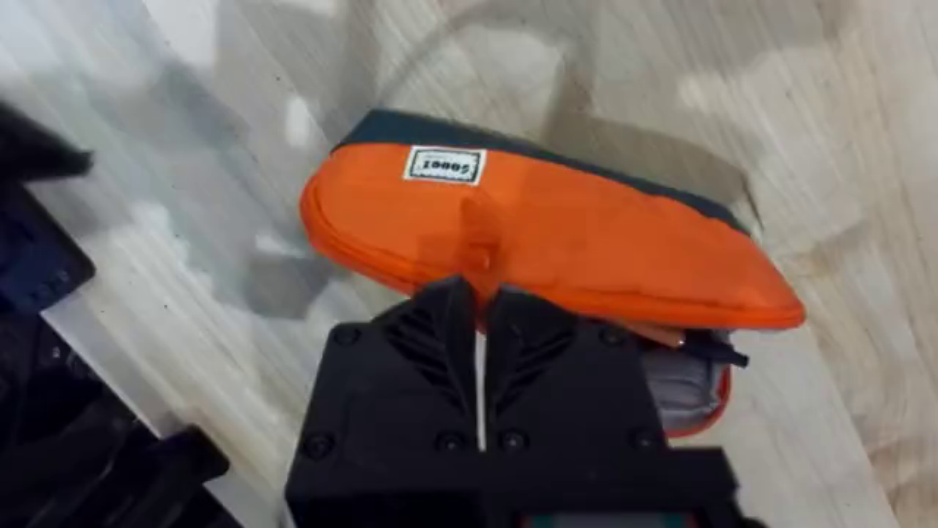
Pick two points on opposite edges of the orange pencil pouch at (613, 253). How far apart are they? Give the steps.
True size ≈ 22.5 cm
Edges: (311, 178), (800, 300)
Size in pixels = √((800 − 311)² + (300 − 178)²) = 504 px
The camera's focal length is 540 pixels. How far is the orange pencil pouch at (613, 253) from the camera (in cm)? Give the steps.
Depth = focal length × true size / size in pixels = 540 × 22.5 / 504 = 24.1 cm
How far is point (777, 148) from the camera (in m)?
0.27
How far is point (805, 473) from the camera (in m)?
0.34
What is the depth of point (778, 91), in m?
0.26
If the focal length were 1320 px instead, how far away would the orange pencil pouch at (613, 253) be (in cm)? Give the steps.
Depth = focal length × true size / size in pixels = 1320 × 22.5 / 504 = 58.9 cm
